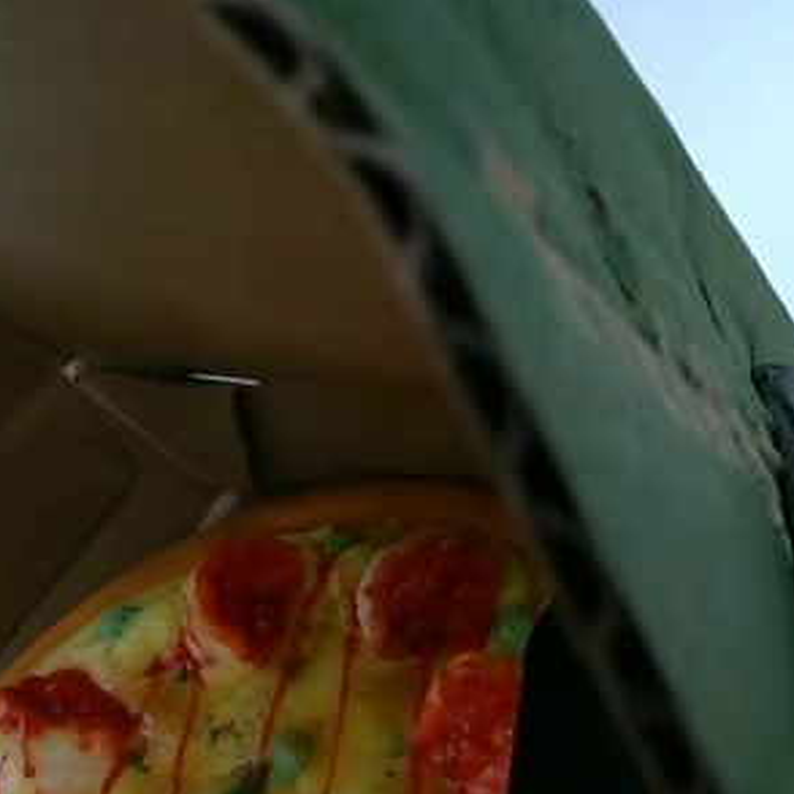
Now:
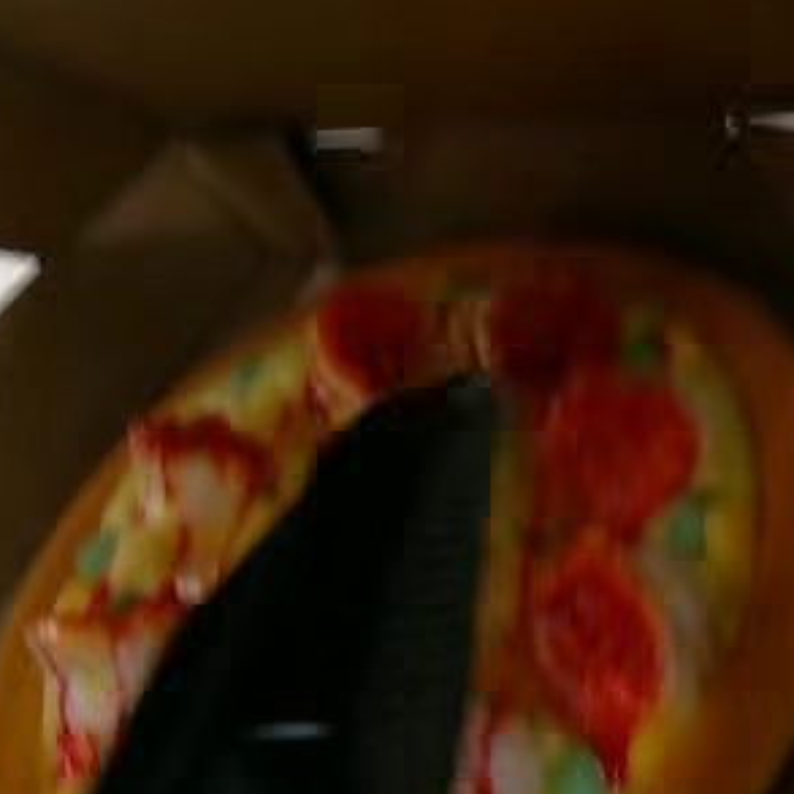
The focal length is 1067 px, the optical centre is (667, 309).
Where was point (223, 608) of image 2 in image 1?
on the gripper
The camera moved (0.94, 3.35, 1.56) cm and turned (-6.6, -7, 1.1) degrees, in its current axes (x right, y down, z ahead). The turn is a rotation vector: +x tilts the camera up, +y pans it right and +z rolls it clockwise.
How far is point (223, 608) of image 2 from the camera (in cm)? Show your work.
In image 1: it moves with the camera, so can't triangulate
Depth by eye ≈ 6.8 cm
